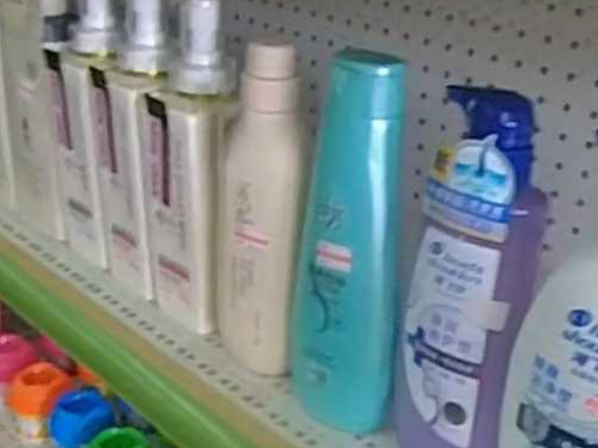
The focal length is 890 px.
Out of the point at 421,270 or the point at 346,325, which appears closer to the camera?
the point at 421,270

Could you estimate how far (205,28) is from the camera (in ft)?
1.932

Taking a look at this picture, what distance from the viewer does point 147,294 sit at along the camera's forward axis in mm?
690

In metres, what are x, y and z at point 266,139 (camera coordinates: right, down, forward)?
(-0.020, -0.051, 0.541)

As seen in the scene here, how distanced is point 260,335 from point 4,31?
36.9 cm

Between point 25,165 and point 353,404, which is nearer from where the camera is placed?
point 353,404

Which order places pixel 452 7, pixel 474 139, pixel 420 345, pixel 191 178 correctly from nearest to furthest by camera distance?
pixel 474 139
pixel 420 345
pixel 191 178
pixel 452 7

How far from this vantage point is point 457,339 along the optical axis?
0.458 metres

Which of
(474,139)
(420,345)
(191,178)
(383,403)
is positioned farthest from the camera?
(191,178)

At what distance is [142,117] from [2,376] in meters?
0.547

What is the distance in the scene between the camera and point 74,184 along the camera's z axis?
2.411 feet

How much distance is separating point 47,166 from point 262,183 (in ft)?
0.958

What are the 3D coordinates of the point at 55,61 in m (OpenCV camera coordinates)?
(-0.187, -0.124, 0.696)

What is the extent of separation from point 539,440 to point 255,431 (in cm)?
18.7

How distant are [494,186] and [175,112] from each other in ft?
0.801

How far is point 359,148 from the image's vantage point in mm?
481

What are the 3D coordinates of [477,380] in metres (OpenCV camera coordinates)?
(0.095, 0.084, 0.466)

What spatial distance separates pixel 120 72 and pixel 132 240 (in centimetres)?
12.5

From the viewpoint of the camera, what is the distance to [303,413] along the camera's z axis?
567 mm

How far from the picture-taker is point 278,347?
583 millimetres

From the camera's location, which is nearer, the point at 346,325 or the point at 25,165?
the point at 346,325

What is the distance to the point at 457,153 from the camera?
0.429 m

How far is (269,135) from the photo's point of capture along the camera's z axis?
0.540 metres
